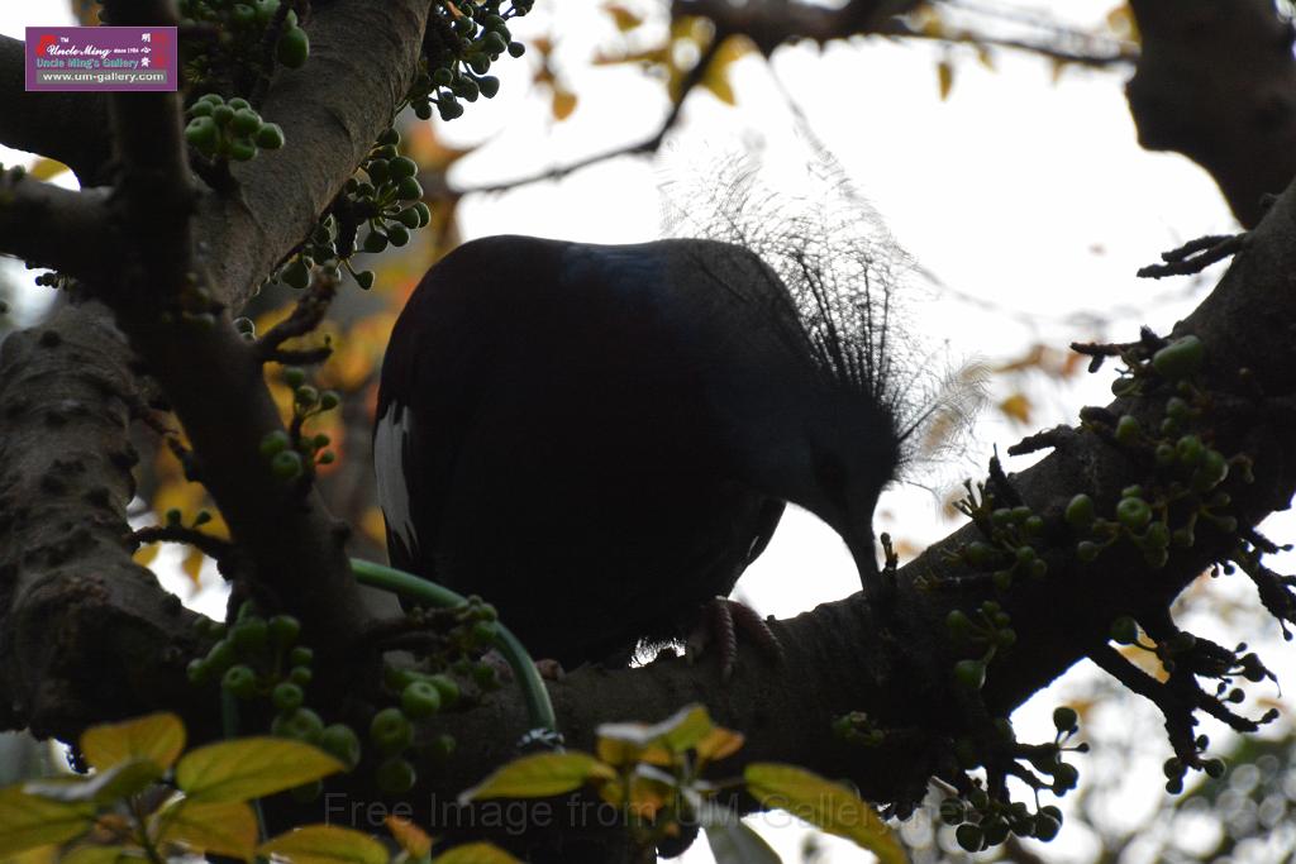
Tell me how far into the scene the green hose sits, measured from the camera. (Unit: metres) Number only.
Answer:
1.34
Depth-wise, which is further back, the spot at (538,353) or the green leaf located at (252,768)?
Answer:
spot at (538,353)
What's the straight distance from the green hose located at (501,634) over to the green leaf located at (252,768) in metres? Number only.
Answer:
0.27
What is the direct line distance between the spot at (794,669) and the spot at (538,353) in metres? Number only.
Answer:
0.54
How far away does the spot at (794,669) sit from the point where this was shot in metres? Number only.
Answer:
1.61
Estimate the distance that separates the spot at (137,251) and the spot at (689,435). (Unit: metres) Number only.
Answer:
0.76
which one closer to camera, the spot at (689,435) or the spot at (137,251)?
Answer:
spot at (137,251)
